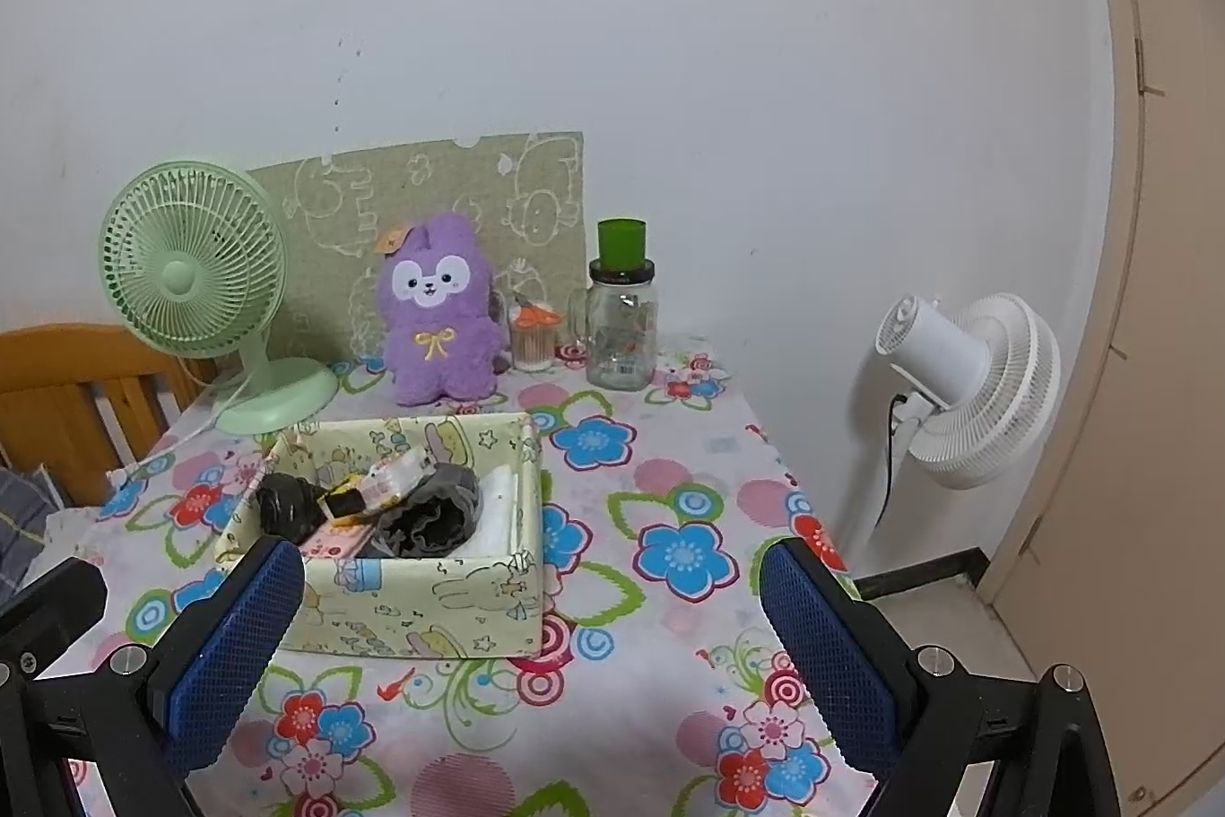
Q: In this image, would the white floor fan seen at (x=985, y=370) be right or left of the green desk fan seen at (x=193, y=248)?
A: Right
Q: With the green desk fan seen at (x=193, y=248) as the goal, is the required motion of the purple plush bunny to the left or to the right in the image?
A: Left
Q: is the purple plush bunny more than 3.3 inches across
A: Yes
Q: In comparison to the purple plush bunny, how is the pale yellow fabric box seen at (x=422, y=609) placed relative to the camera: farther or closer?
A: Closer
